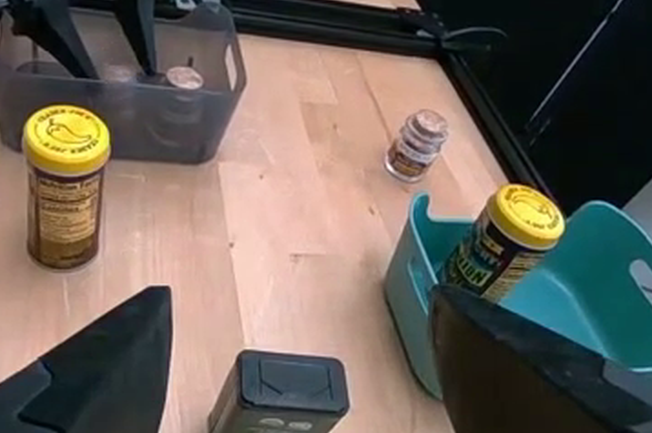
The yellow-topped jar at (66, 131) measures 0.041 m across.
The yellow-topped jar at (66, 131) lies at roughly 0.338 m from the camera.
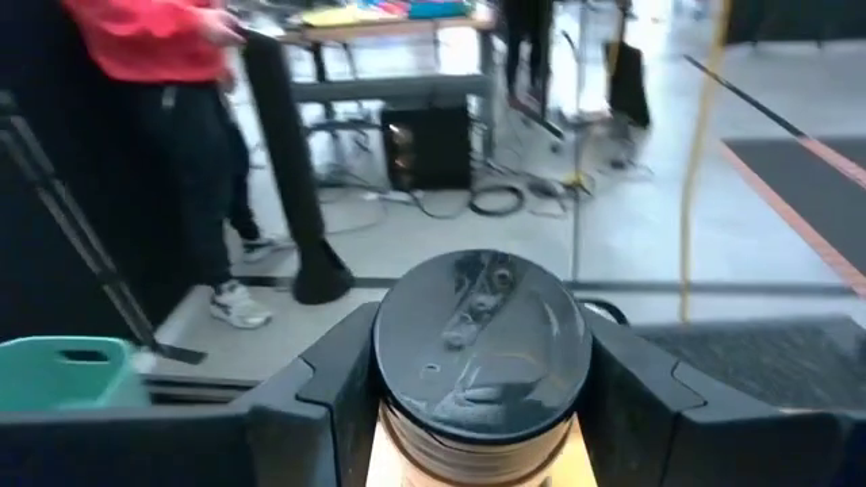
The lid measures 0.041 m across.
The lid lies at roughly 0.085 m from the camera.
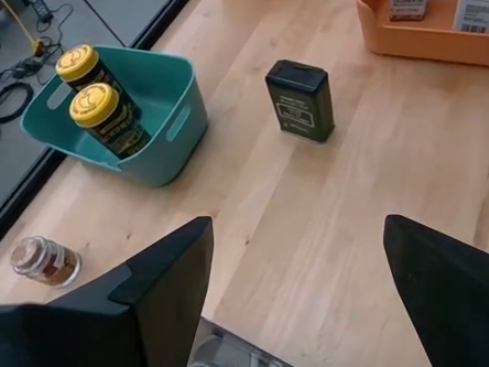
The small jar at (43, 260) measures 0.040 m across.
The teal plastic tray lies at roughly 0.450 m from the camera.
